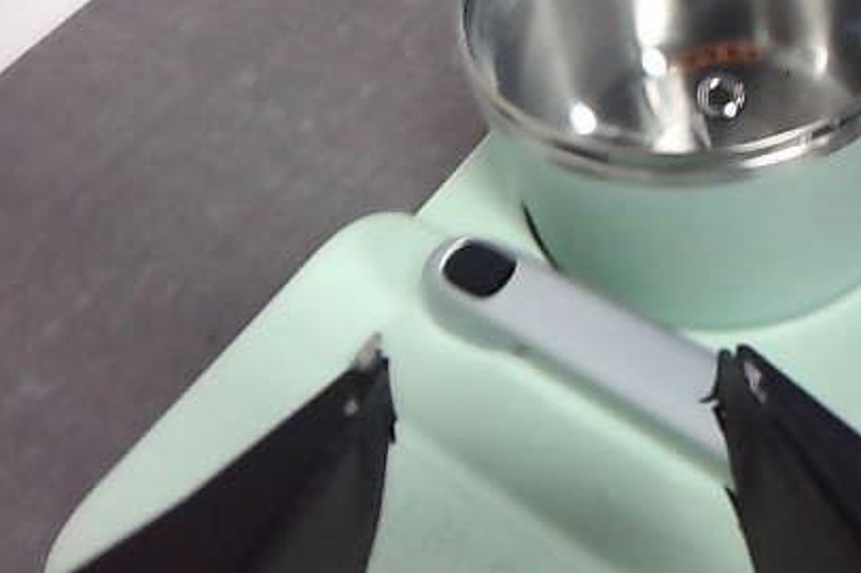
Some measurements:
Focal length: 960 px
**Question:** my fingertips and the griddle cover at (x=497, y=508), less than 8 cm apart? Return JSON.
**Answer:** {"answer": false}

